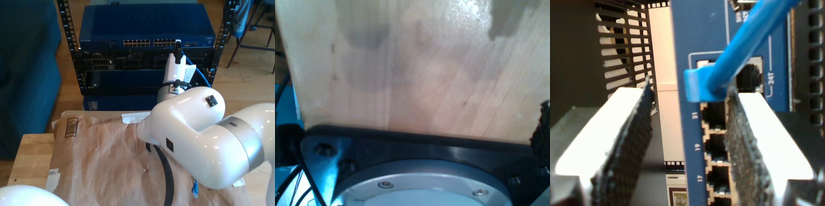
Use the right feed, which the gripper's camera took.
Operator: The spot at pixel (772, 35) nearer to the lens than the spot at pixel (602, 97)? (Y/N)
Robot: Y.
Operator: Is the blue switch seen at (682, 34) at a shallower depth than the spot at pixel (565, 94)? (Y/N)
Robot: Y.
Operator: I'm wondering how far the blue switch seen at (682, 34) is from the spot at pixel (565, 94). I need it in inches.
Robot: 8.2 inches.
Operator: how far is the spot at pixel (602, 97) from the spot at pixel (586, 99) in real life
I need it in inches.
Robot: 1.3 inches.
